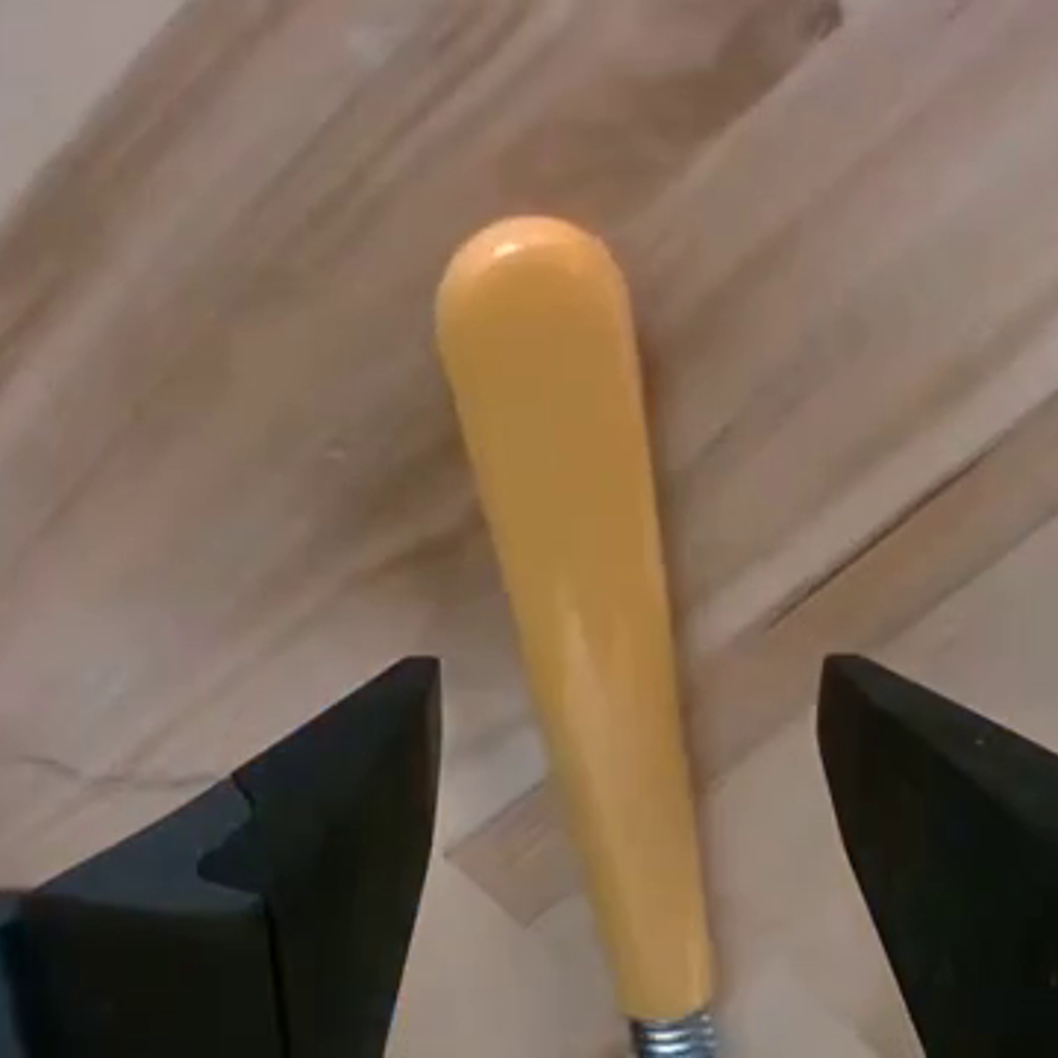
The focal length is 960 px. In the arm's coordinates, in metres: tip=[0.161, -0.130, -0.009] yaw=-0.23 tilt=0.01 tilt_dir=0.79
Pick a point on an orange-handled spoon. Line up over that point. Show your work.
Orange-handled spoon: at (574, 559)
Spot straight below the gripper: (638, 672)
Gap right in the image ≈ -0.009 m
Gap up in the image ≈ 0.014 m
Image right, in the arm's axes = (cos(yaw), sin(yaw)) = (cos(-0.23), sin(-0.23)) = (0.974, -0.228)
Image up, in the arm's axes = (-sin(yaw), cos(yaw)) = (0.228, 0.974)
Move = gap right × image right + gap up × image up = -0.009 × (0.974, -0.228) + 0.014 × (0.228, 0.974) = (-0.006, 0.016) m
Goal = tip + move = (0.161, -0.130) + (-0.006, 0.016) = (0.155, -0.114) m
Length of the move = √((-0.006)² + 0.016²) = 0.017 m
Lined up already (within 0.02 m)? 0.017 < 0.02, so yes
